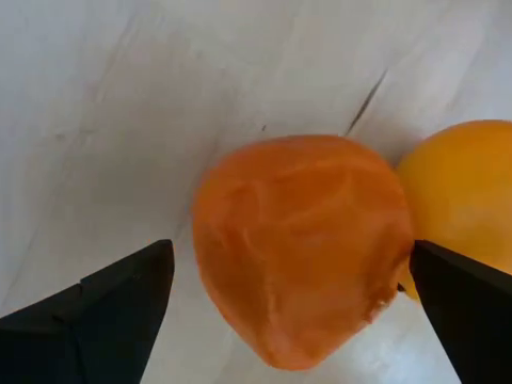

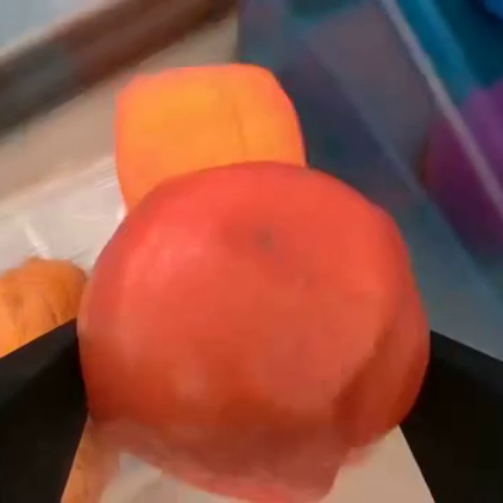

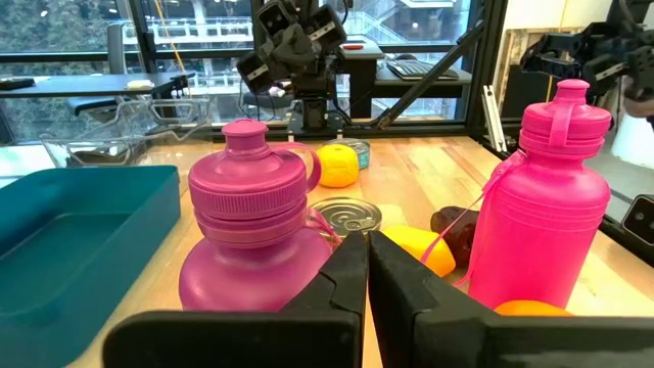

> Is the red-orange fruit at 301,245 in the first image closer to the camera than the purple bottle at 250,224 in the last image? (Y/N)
Y
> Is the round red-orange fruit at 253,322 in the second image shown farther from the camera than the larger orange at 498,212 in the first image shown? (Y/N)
N
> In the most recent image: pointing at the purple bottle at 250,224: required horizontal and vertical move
left by 0.039 m; up by 0.002 m
